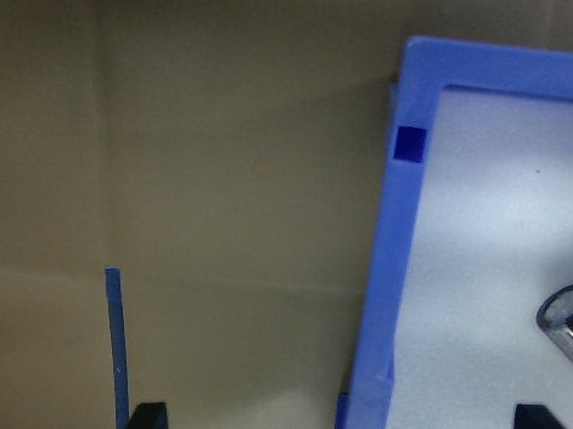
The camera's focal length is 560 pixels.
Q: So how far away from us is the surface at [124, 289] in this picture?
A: About 35.4 cm
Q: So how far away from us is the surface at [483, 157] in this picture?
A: About 27.6 cm
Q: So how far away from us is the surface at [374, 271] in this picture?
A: About 19.0 cm
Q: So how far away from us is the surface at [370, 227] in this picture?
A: About 31.9 cm
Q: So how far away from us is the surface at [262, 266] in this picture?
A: About 33.6 cm
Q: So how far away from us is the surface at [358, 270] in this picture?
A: About 32.7 cm
